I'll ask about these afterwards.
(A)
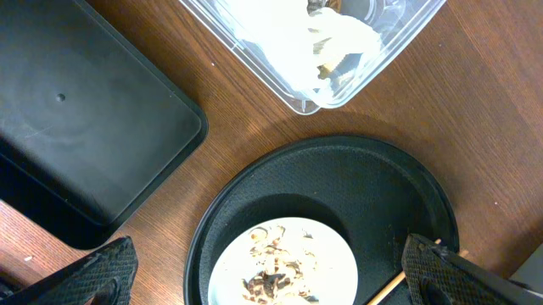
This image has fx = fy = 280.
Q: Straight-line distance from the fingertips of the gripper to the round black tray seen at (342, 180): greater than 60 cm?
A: no
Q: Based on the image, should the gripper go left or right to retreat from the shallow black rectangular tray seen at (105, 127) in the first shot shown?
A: right
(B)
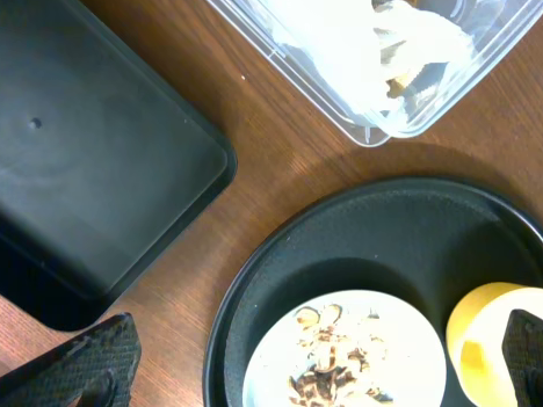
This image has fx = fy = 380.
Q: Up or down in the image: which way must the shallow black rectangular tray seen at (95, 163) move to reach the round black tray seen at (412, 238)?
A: down
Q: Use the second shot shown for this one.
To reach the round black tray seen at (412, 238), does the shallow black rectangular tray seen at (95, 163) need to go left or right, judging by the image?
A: right
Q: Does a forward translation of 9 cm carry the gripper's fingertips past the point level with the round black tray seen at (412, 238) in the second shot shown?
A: no
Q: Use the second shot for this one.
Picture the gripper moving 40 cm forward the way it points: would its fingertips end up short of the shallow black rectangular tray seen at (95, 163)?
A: no
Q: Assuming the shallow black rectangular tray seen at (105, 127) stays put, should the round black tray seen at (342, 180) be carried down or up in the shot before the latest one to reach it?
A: up
